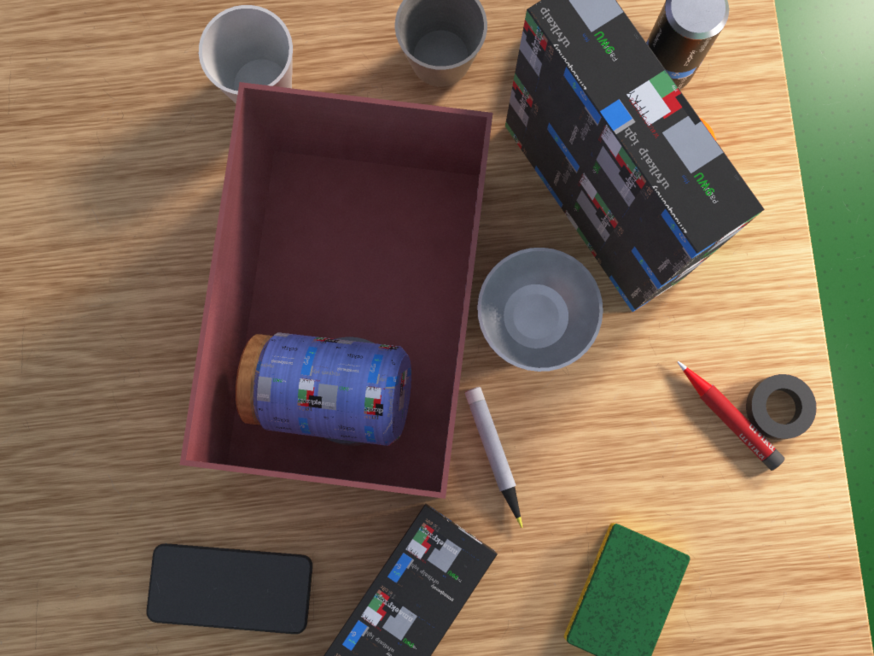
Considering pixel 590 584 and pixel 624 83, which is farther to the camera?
pixel 590 584

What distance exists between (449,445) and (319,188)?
317mm

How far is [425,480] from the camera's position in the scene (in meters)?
1.01

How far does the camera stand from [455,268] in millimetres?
1033

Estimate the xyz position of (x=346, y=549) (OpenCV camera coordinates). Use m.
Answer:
(-0.080, 0.196, 1.001)

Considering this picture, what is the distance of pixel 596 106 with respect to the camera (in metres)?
0.79

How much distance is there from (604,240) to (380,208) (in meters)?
0.21

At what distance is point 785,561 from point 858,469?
730 millimetres

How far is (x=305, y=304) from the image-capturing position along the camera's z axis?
102.9 cm

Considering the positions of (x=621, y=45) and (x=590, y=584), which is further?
(x=590, y=584)

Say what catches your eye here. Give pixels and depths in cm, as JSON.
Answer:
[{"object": "marker", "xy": [493, 448], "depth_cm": 99.8}, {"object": "bowl", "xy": [539, 309], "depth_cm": 102.7}]

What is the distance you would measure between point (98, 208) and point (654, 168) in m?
0.53

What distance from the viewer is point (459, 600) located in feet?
3.04

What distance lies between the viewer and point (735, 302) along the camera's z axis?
103.2 centimetres

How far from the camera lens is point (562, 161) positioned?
0.95 m

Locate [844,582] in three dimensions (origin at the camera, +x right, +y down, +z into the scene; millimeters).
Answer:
(360, 224, 997)

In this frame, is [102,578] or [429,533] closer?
[429,533]

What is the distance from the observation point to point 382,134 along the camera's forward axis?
0.96 meters
